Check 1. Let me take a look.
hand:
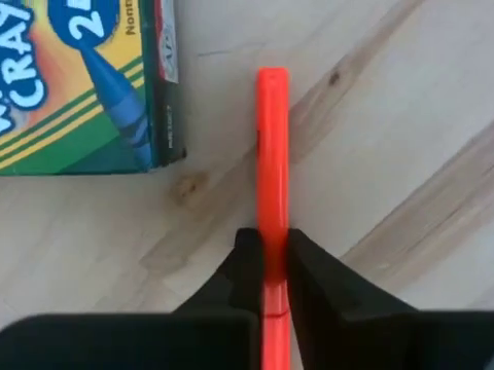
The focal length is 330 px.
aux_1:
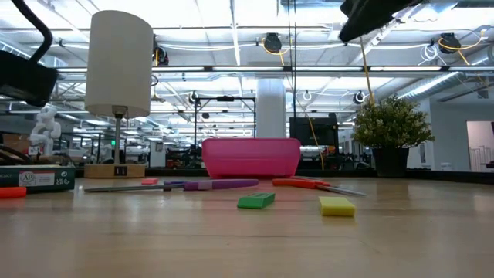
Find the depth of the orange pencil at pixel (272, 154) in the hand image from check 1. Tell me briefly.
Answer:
Somewhere near 9.5 centimeters.
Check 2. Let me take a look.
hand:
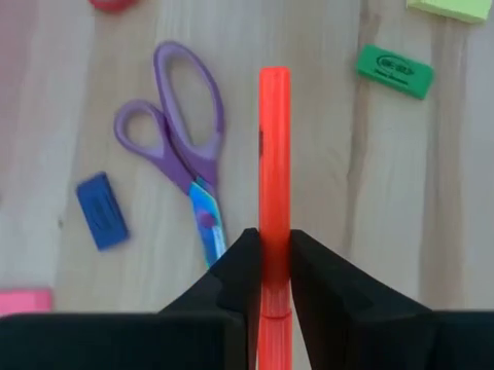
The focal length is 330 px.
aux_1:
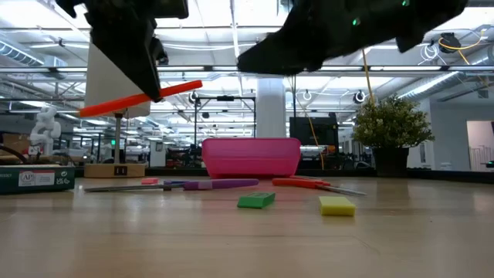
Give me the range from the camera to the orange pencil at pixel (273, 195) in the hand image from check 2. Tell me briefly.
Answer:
About 9.8 centimeters from the camera.
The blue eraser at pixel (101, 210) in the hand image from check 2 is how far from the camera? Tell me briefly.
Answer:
Around 21.7 centimeters.
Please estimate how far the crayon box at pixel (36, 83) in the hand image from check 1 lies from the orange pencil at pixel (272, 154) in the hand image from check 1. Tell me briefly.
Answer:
Best guess: 5.9 centimeters.
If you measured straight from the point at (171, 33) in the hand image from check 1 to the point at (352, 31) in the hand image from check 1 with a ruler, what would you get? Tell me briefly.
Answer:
Around 5.0 centimeters, point to point.
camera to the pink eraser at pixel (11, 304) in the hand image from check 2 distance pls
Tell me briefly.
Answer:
I'd say 21.6 centimeters.
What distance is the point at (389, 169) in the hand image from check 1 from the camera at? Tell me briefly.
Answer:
Around 10.3 centimeters.
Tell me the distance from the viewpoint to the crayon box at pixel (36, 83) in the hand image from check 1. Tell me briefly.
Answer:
Somewhere near 7.3 centimeters.
